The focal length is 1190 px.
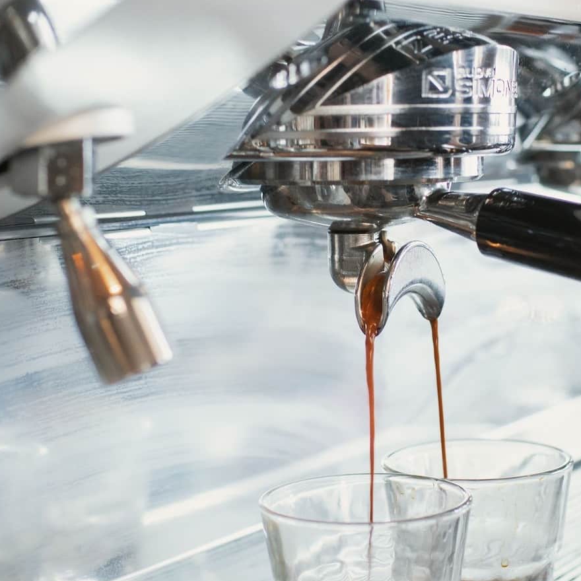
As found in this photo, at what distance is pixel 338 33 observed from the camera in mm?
402

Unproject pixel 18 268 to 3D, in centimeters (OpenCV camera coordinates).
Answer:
(-11, -1, 50)

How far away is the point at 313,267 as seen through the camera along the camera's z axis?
653 mm

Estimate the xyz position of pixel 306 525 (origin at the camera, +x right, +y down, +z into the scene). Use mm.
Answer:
(6, 88, 442)

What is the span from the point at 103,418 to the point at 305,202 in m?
0.14

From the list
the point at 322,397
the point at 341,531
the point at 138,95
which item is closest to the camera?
the point at 138,95

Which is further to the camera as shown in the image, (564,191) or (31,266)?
(564,191)

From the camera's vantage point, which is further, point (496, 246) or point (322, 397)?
point (322, 397)

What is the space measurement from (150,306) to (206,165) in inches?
6.3

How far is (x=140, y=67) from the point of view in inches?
13.1

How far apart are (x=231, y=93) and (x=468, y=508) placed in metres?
0.19

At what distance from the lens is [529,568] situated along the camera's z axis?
52 cm

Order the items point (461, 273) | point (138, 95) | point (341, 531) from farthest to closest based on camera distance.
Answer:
point (461, 273), point (341, 531), point (138, 95)

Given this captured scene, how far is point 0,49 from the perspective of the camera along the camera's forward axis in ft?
0.99

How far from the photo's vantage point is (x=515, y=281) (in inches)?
32.2

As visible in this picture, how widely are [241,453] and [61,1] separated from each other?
0.35 m

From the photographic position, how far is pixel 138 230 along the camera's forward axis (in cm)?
55

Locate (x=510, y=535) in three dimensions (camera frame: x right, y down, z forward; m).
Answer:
(0.10, 0.11, 0.52)

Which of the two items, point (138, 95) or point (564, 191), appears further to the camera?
point (564, 191)

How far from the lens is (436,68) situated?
43cm

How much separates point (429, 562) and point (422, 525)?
16 millimetres

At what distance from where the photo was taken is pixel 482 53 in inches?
17.5
